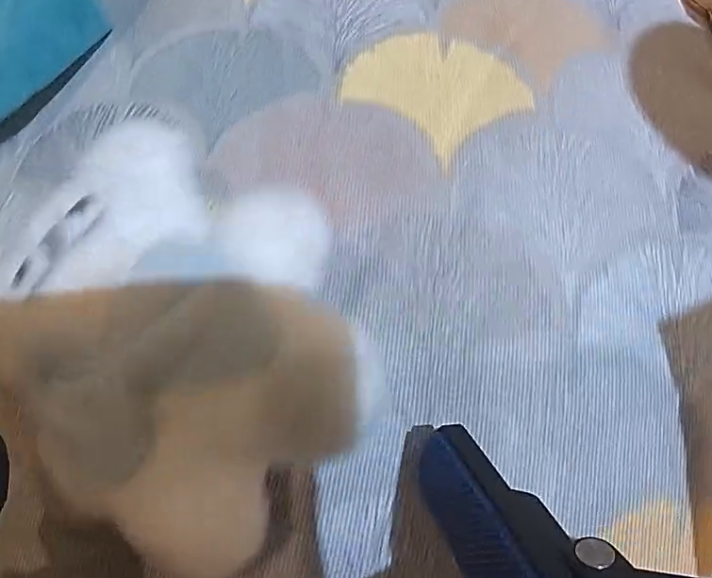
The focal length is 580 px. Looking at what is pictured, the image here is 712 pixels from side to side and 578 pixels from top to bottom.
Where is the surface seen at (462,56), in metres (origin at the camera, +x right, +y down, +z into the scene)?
(0.035, -0.070, 0.167)

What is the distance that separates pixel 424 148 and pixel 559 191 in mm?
38

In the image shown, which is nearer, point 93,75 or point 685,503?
point 685,503

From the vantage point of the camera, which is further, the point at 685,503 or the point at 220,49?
the point at 220,49

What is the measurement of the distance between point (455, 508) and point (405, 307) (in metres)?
0.05

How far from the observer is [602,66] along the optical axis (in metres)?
0.17

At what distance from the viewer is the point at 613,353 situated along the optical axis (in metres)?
0.13

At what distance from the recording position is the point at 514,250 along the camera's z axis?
14.2cm

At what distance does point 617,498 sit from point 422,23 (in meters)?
0.15

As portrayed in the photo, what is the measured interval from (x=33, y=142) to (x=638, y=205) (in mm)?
181

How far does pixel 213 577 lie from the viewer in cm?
11.1

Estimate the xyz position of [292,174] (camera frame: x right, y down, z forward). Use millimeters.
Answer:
(-16, -30, 151)

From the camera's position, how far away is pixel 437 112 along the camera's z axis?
0.16m

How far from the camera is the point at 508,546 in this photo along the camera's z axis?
0.08 metres

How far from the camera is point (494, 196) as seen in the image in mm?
148

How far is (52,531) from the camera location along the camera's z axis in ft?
0.38

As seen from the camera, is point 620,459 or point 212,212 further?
point 212,212

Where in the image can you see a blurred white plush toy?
(176, 343)
